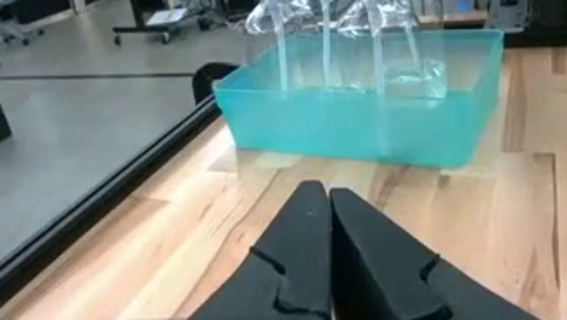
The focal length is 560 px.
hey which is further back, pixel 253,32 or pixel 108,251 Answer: Pixel 253,32.
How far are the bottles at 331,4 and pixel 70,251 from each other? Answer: 0.297 meters.
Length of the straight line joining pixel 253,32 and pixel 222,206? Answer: 0.173 meters.
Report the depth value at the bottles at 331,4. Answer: 0.485 meters.
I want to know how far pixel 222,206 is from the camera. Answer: 0.457 meters.
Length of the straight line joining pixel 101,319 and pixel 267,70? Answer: 0.276 meters.
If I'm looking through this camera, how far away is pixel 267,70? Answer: 0.540 meters.
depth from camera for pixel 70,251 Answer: 0.441 meters.
